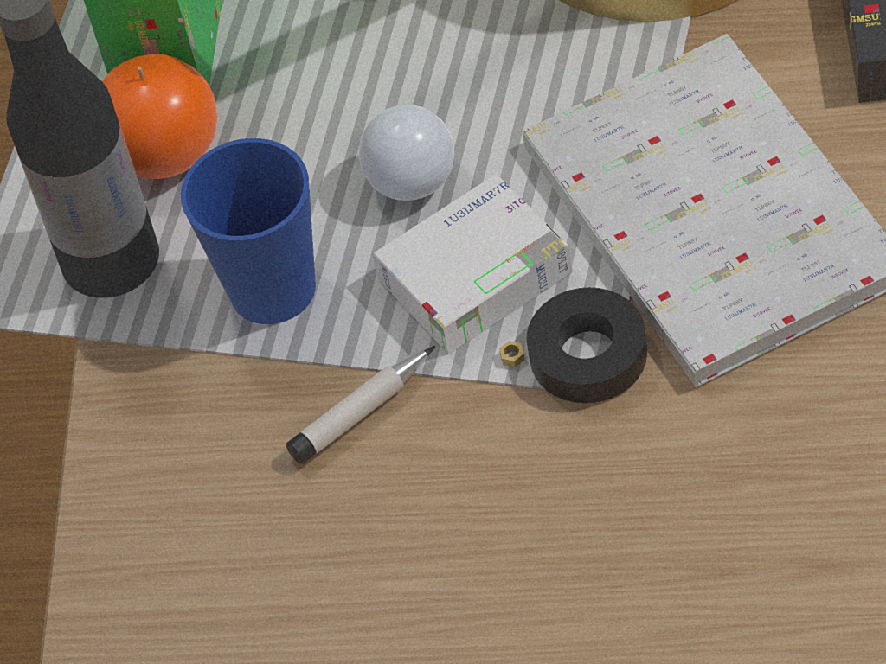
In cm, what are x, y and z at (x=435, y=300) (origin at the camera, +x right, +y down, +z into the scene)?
(-0.4, -1.8, 172.0)

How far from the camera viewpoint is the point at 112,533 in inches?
66.47

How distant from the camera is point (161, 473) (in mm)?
1708

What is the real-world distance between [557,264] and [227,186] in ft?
0.642

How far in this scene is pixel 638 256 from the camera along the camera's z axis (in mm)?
1735

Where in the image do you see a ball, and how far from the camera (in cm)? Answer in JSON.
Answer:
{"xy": [406, 152], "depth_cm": 175.6}

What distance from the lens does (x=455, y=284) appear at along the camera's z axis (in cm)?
172.5

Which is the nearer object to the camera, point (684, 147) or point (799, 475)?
point (799, 475)

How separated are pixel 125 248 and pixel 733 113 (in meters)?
0.368

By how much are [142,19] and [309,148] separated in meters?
0.128

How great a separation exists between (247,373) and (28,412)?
1040mm

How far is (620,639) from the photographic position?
1610mm

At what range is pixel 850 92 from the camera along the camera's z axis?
5.937 feet

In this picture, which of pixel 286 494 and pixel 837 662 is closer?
pixel 837 662

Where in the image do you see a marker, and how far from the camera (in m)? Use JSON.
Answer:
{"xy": [354, 408], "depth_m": 1.699}

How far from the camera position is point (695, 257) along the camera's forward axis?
5.676 feet

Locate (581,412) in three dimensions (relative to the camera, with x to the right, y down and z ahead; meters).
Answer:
(0.078, 0.046, 1.698)

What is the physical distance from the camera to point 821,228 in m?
1.731
